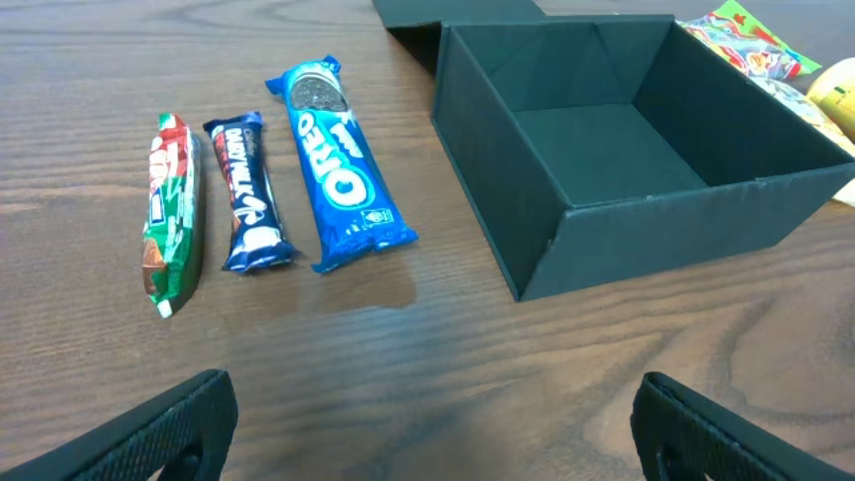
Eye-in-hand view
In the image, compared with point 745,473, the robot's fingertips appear higher.
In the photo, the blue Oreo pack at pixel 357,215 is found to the left of the gripper.
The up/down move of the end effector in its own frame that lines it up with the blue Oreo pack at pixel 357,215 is 2 cm down.
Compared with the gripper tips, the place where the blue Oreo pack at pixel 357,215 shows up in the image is higher.
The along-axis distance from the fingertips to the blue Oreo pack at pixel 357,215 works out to 15 cm.
